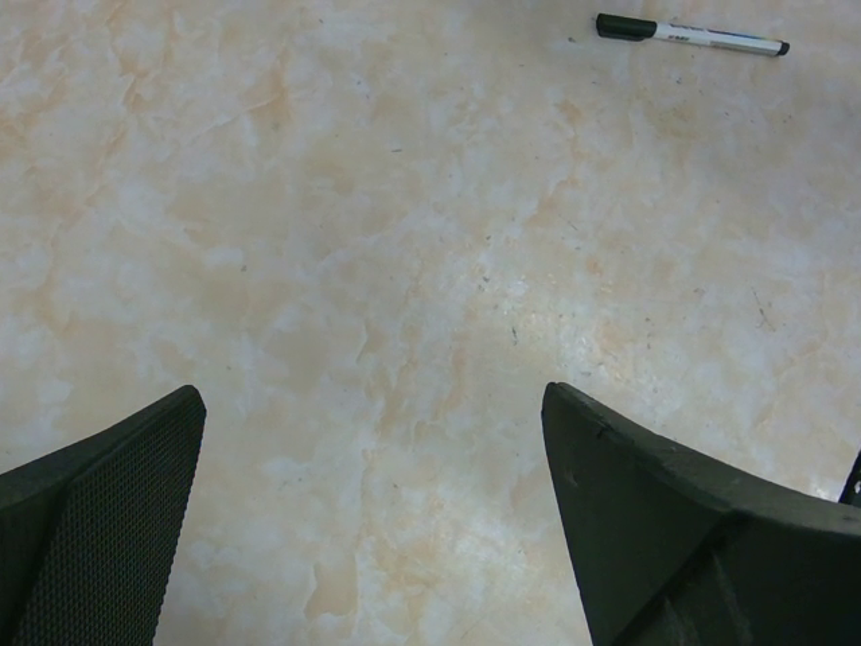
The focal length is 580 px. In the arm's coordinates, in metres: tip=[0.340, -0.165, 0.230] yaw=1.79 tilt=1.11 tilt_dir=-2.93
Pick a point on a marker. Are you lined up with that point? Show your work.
Marker: at (618, 27)
Where the gripper would land if lowered vertically: (366, 437)
Offset right in the picture: about 0.177 m
Offset up in the picture: about 0.288 m
Picture right, in the arm's axes = (cos(yaw), sin(yaw)) = (cos(1.79), sin(1.79)) = (-0.217, 0.976)
Picture up, in the arm's axes = (-sin(yaw), cos(yaw)) = (-0.976, -0.217)
Move = offset right * picture right + offset up * picture up = 0.177 * (-0.217, 0.976) + 0.288 * (-0.976, -0.217) = (-0.319, 0.110) m
New position = tip + move = (0.340, -0.165) + (-0.319, 0.110) = (0.021, -0.055) m
Distance to move = sqrt((-0.319)^2 + 0.110^2) = 0.337 m
Lined up (within 0.02 m)? 0.337 >= 0.02, so no
